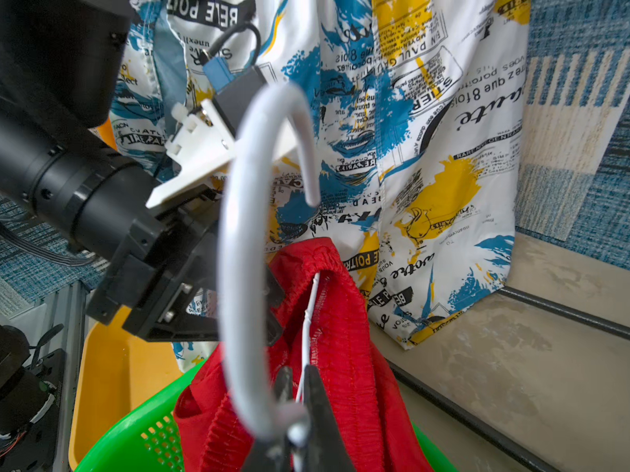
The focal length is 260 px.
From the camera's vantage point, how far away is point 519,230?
51.5 centimetres

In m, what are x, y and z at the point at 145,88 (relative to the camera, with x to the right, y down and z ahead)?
(-0.141, -0.114, 0.209)

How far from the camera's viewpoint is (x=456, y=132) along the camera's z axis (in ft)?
1.124

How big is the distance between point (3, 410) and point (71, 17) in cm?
47.1

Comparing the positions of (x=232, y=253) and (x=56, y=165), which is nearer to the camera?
(x=232, y=253)

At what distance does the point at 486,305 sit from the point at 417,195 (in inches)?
6.79

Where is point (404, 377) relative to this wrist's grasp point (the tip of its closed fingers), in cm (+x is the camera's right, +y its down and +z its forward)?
(11.2, 10.7, 23.2)

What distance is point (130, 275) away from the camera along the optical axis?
133 millimetres

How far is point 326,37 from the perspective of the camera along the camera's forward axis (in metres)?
0.245

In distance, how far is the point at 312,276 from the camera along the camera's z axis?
201 mm

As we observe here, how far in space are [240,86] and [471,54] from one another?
250 mm

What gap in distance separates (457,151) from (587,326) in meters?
0.250

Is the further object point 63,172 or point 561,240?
point 561,240

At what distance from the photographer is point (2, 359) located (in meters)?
0.312

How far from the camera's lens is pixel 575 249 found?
1.519 ft

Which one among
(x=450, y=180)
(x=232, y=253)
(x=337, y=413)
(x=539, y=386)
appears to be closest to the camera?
(x=232, y=253)

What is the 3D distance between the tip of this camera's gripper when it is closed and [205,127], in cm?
14.0

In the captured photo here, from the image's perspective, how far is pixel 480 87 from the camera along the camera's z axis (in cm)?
31.8

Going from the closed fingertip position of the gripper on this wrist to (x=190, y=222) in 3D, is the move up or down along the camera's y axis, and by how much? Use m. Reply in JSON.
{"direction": "up", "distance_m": 0.057}

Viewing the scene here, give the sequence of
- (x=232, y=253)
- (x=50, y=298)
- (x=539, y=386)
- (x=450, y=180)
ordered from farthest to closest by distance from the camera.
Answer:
(x=50, y=298) > (x=450, y=180) > (x=539, y=386) > (x=232, y=253)

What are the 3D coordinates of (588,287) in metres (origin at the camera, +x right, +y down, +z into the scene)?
(0.368, 0.065, 0.387)

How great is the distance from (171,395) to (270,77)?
292 mm

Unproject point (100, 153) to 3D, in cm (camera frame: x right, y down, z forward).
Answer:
(-12.9, -4.6, 14.9)

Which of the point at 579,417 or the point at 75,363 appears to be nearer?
the point at 579,417

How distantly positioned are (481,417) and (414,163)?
0.263 metres

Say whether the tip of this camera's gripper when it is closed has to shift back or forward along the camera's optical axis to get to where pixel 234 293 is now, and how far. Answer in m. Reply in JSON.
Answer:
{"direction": "back", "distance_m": 0.048}

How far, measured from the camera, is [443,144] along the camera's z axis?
34.9 cm
